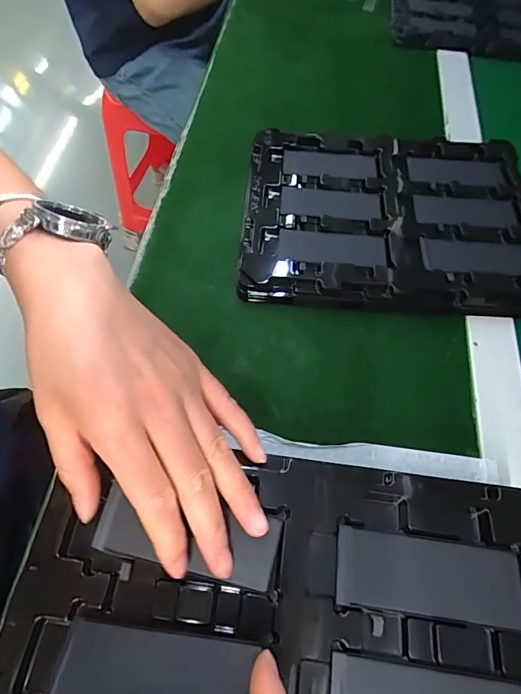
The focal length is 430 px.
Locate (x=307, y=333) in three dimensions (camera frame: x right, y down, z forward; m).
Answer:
(0.039, -0.011, 0.357)

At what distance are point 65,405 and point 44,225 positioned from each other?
108mm

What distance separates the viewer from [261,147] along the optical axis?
45.5cm

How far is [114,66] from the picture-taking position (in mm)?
890

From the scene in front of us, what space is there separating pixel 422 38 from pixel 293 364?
20.98 inches

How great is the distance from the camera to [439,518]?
0.240m

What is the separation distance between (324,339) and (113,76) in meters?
0.844

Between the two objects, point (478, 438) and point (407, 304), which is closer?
point (478, 438)

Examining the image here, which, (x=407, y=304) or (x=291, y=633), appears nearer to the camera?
(x=291, y=633)

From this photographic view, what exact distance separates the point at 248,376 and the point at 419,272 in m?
0.175

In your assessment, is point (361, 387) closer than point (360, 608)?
No

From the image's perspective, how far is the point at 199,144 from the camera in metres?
0.473

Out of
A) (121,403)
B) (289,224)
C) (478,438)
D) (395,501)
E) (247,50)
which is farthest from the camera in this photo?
(247,50)

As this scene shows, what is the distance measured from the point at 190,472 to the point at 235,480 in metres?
0.027

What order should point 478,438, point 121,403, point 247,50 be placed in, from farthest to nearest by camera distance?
point 247,50 → point 478,438 → point 121,403

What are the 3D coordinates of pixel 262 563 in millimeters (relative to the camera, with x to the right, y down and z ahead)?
(1, 114, 227)

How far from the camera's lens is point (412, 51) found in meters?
0.590

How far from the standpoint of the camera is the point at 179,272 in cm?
38.6

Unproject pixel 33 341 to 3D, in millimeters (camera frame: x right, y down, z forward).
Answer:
(-116, -3, 219)

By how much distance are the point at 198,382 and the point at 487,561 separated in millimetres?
184

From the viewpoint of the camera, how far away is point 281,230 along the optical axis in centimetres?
39.8

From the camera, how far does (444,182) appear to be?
43.0cm

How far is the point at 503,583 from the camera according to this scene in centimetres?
22.7
